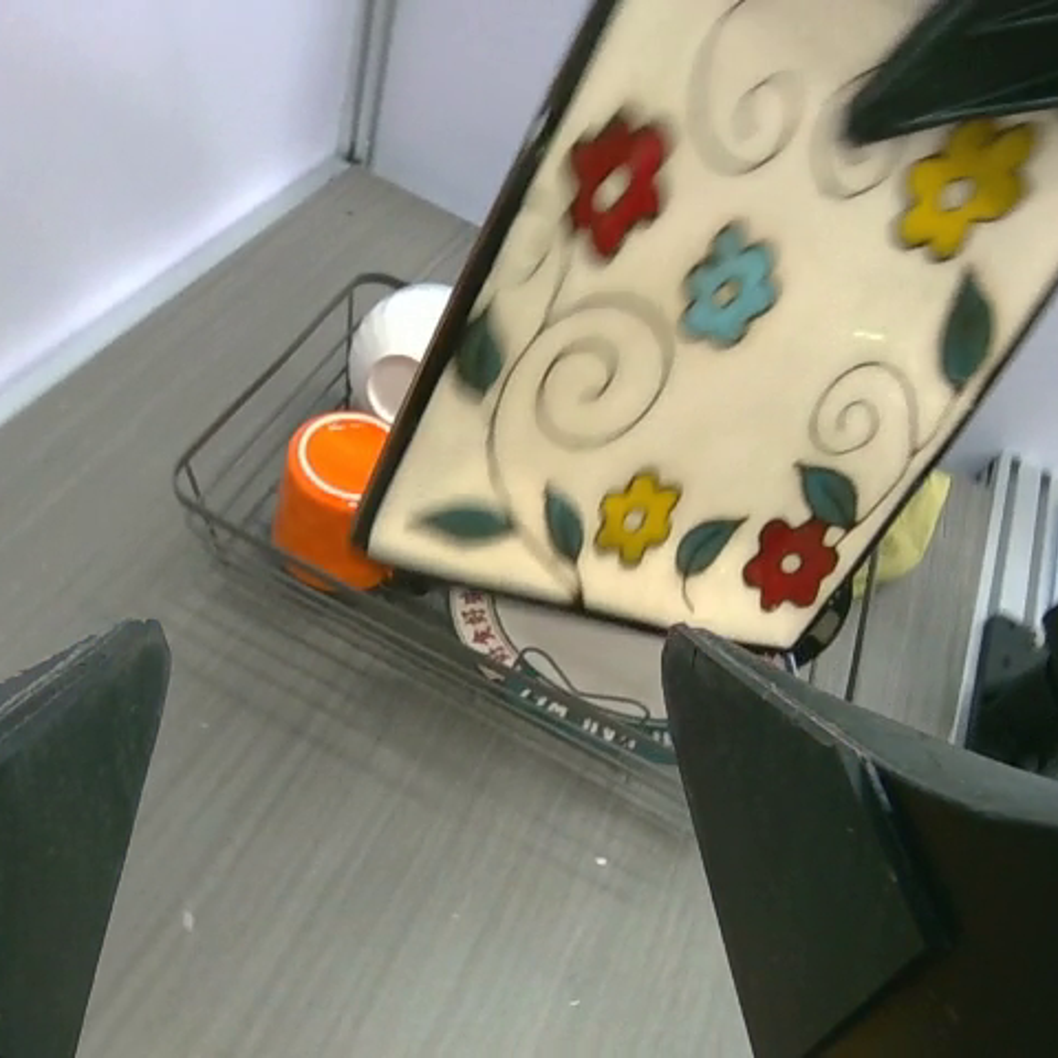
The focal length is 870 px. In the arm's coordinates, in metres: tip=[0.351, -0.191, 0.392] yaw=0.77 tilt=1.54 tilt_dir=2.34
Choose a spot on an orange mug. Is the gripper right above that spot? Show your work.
Orange mug: at (333, 450)
Spot straight below the gripper: (298, 1012)
Offset right in the picture ≈ -0.010 m (measured in the arm's xy plane; from this camera angle, the point appears right of the landing spot)
Offset up in the picture ≈ 0.286 m
Picture right, in the arm's axes = (cos(yaw), sin(yaw)) = (cos(0.77), sin(0.77)) = (0.718, 0.696)
Picture up, in the arm's axes = (-sin(yaw), cos(yaw)) = (-0.696, 0.718)
Move = offset right · picture right + offset up · picture up = -0.010 · (0.718, 0.696) + 0.286 · (-0.696, 0.718) = (-0.206, 0.198) m
New position = tip + move = (0.351, -0.191) + (-0.206, 0.198) = (0.145, 0.007) m
Length of the move = √((-0.206)² + 0.198²) = 0.286 m
Lined up (within 0.02 m)? 0.286 ≥ 0.02, so no
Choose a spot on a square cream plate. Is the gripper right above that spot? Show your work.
Square cream plate: at (730, 320)
Spot straight below the gripper: (298, 1012)
Offset right in the picture ≈ 0.104 m
Offset up in the picture ≈ 0.142 m
Picture right, in the arm's axes = (cos(yaw), sin(yaw)) = (cos(0.77), sin(0.77)) = (0.718, 0.696)
Picture up, in the arm's axes = (-sin(yaw), cos(yaw)) = (-0.696, 0.718)
Move = offset right · picture right + offset up · picture up = 0.104 · (0.718, 0.696) + 0.142 · (-0.696, 0.718) = (-0.024, 0.174) m
New position = tip + move = (0.351, -0.191) + (-0.024, 0.174) = (0.327, -0.017) m
Length of the move = √((-0.024)² + 0.174²) = 0.176 m
Lined up (within 0.02 m)? 0.176 ≥ 0.02, so no
